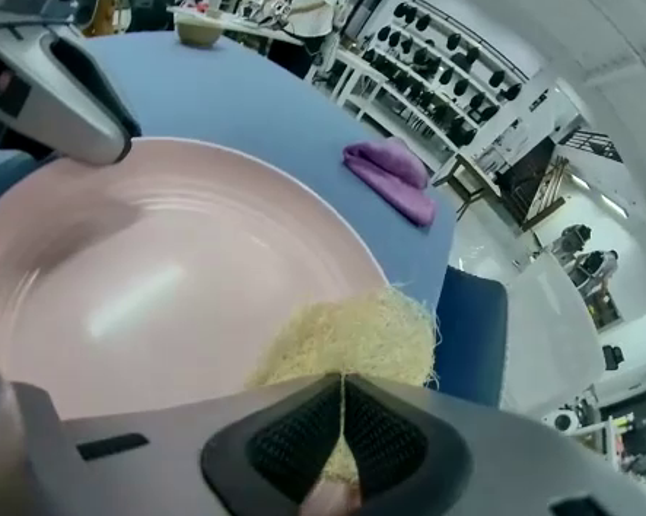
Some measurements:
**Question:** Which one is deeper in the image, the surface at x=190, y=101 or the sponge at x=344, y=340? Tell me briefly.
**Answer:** That's the surface at x=190, y=101.

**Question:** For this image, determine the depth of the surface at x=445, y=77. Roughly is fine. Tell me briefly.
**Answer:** The depth is 2171 mm.

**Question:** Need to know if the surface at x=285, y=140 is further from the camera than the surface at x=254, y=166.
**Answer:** yes

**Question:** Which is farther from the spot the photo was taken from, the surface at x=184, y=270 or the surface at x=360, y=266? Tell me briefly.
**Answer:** Farther: the surface at x=360, y=266

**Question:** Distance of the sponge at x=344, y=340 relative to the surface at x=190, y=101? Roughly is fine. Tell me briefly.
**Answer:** That's roughly 301 mm.

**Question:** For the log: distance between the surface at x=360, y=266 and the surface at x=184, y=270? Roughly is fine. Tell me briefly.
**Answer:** Best guess: 109 mm.

